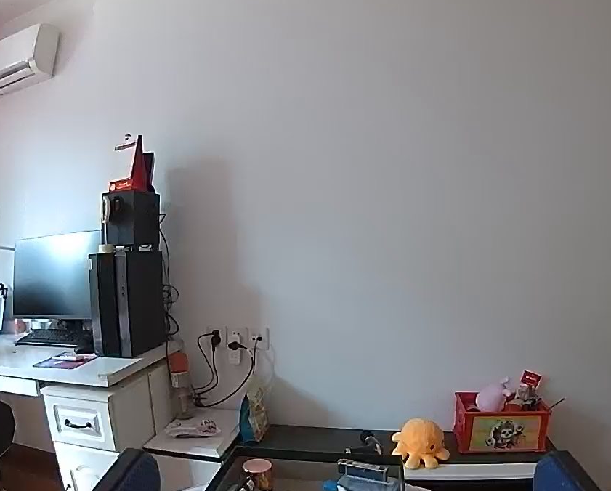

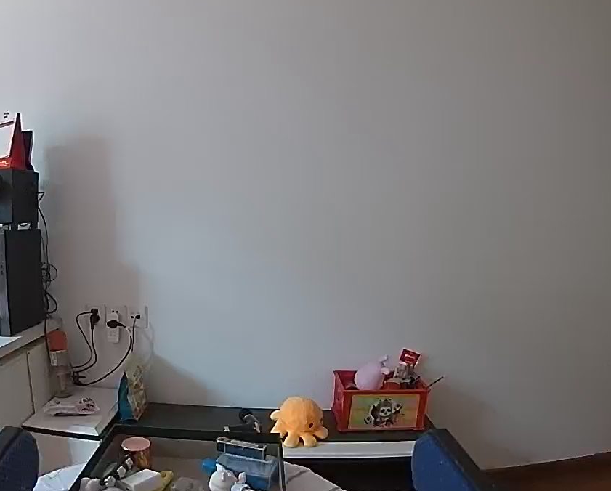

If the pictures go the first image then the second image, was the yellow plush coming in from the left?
No.
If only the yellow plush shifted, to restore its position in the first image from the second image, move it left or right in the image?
Right.
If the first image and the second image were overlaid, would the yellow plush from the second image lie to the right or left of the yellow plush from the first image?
Left.
